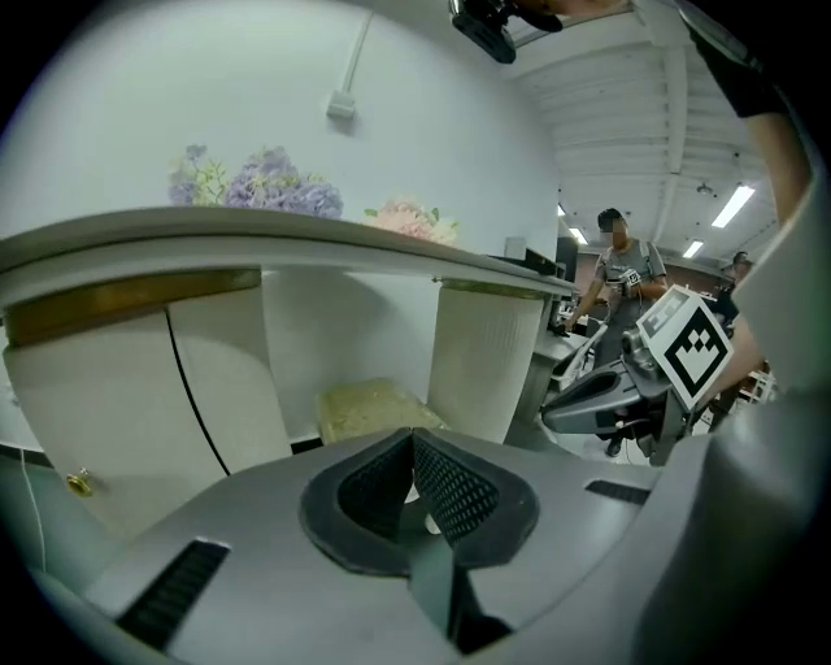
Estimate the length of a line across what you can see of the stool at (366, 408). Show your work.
Real size ≈ 25.2 cm
Opposite edges: (319, 415), (421, 401)
Apparent size = √((421 - 319)² + (415 - 401)²) = 103 px
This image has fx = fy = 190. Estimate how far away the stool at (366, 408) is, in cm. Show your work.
Depth = focal length · real size / apparent size = 190 · 25.2 / 103 = 46.5 cm
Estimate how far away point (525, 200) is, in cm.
104.9
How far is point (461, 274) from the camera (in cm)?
19.8
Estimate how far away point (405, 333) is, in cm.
81.2
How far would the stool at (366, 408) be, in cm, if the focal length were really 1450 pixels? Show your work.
Depth = focal length · real size / apparent size = 1450 · 25.2 / 103 = 354.8 cm
